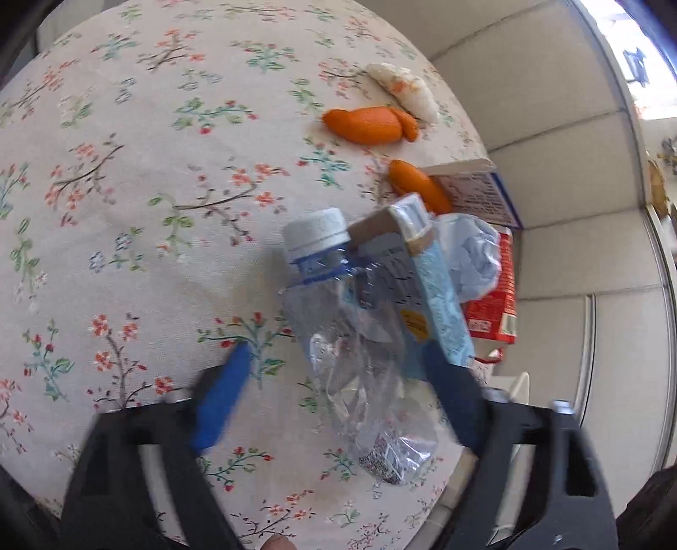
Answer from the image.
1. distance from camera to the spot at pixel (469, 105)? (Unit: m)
About 0.679 metres.
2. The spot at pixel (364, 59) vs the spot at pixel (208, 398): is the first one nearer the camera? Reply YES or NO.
NO.
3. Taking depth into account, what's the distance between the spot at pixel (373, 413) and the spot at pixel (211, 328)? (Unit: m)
About 0.095 metres.
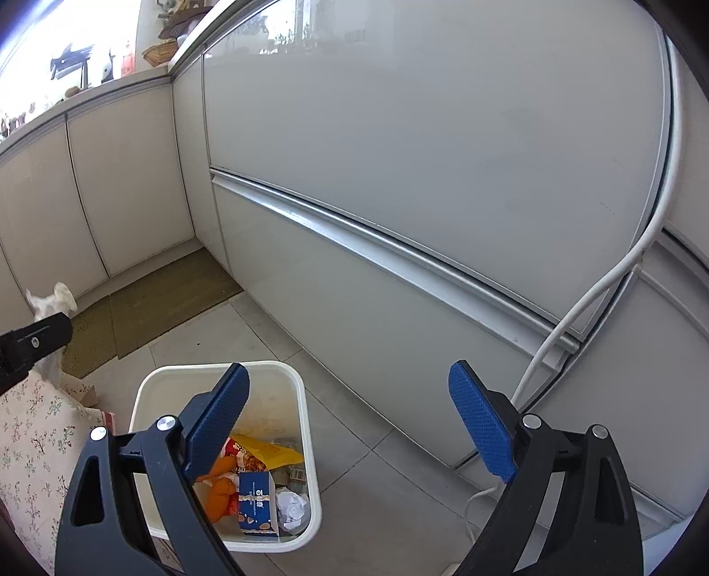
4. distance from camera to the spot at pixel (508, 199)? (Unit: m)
About 0.160 metres.
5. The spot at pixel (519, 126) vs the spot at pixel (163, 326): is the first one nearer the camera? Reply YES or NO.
YES.
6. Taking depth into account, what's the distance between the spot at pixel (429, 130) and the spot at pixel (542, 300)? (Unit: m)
About 0.156 metres.
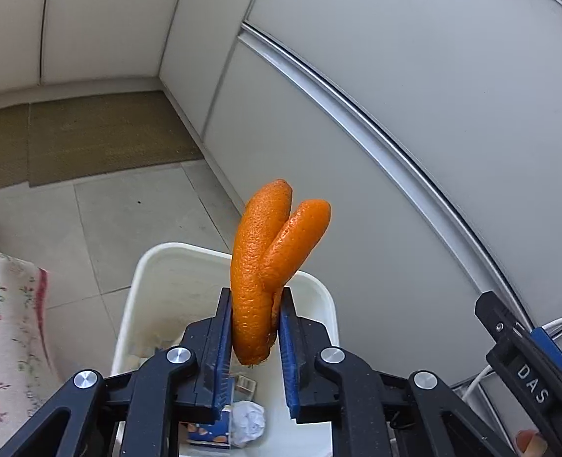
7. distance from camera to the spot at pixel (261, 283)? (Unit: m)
About 0.104 metres.
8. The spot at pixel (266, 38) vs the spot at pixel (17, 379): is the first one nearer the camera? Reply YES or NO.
NO.
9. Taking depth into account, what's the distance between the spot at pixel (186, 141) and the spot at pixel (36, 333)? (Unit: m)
About 0.712 metres.
